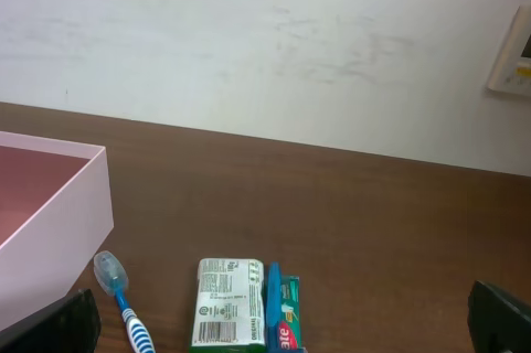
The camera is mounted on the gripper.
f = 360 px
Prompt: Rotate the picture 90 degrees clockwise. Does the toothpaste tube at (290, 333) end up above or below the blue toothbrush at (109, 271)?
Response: below

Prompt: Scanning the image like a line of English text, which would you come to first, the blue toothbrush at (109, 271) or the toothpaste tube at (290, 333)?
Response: the blue toothbrush

